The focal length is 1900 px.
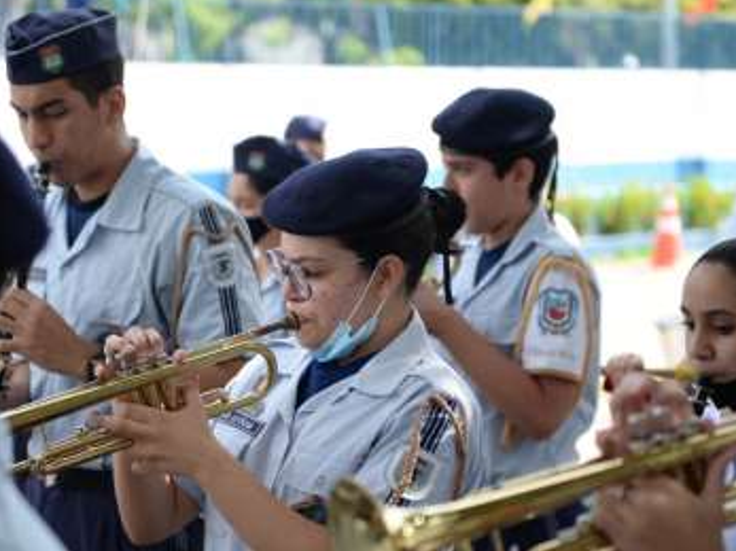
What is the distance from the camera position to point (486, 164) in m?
5.30

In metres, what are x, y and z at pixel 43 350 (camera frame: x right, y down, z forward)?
(-0.75, 0.17, 4.38)

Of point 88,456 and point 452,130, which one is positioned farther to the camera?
point 452,130

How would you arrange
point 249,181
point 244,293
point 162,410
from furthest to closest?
point 249,181 > point 244,293 > point 162,410

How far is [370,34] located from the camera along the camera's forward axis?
24315 millimetres

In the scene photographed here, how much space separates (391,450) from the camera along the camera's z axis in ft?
11.5

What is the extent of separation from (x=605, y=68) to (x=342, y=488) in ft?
74.2

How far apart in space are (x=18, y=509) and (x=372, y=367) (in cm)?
186

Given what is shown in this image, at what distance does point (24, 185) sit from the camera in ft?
6.24

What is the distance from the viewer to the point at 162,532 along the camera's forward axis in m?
3.83

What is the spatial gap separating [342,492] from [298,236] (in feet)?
3.98

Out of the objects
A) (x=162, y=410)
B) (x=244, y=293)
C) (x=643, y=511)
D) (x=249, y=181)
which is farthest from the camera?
(x=249, y=181)

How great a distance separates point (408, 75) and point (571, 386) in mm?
15448

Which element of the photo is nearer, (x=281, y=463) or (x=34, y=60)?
(x=281, y=463)

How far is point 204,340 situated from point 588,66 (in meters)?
21.8

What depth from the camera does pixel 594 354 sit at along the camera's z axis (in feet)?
17.2

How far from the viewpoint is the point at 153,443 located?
3.39 meters

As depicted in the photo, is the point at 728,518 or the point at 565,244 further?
the point at 565,244

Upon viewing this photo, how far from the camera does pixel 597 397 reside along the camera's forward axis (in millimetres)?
5452

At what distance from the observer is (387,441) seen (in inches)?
139

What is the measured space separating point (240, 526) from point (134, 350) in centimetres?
56

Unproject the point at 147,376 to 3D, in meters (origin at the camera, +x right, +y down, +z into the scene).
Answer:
(-0.43, 0.19, 3.65)

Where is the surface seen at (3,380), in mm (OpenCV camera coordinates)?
(-904, 260, 4669)
